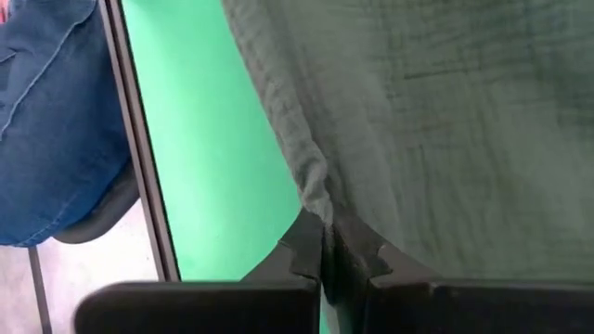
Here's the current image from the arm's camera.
Q: Please report the distance between the lens and the point at (60, 140).
A: 41.1 cm
Q: Find the distance between the point at (72, 163) and the point at (298, 242).
A: 50.5 cm
Q: How far does the point at (45, 26) lie from the point of view of this shot?
A: 35.3 cm
Q: Estimate how far from the lens the point at (159, 174) is.
A: 24.4 cm
Q: From where this photo was taken, how far away is the point at (298, 242)?
A: 7.2 cm
